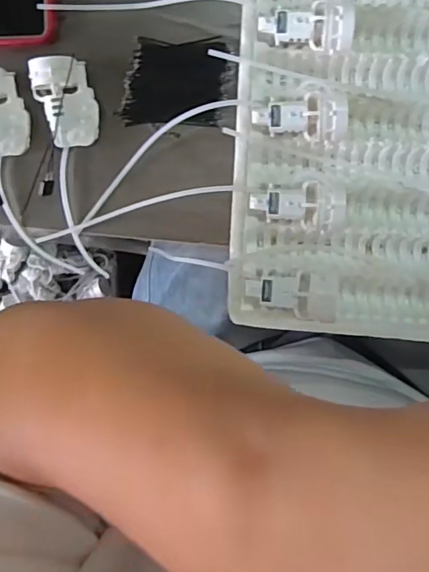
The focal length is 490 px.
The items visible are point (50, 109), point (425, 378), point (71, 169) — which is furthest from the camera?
point (425, 378)

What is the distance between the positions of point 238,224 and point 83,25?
0.702 feet

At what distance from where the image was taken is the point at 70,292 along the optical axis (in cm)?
82.5

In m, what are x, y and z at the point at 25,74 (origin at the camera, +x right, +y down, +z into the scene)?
(-0.147, -0.163, 0.363)

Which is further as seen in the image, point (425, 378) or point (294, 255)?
point (425, 378)

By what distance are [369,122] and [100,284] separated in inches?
21.96

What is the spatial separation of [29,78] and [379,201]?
11.35 inches

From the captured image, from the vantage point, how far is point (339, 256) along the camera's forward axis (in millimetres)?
384

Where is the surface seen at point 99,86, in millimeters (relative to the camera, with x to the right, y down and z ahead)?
(-94, -162, 380)

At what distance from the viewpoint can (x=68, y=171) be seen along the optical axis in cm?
39.6

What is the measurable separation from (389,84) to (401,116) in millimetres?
27

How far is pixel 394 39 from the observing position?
1.126 ft

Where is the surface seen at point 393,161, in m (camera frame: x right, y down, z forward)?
(0.140, -0.096, 0.364)

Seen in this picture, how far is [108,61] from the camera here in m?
0.380

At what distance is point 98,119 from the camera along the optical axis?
14.77 inches

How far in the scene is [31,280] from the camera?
0.782 m

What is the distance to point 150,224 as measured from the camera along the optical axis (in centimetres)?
41.1

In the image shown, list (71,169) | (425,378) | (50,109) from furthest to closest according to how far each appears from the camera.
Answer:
(425,378) → (71,169) → (50,109)

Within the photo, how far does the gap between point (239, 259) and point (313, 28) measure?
0.174 m

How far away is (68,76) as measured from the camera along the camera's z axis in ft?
1.161

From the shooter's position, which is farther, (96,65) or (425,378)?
(425,378)

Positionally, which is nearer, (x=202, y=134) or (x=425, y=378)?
(x=202, y=134)

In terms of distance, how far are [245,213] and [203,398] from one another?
9.02 inches
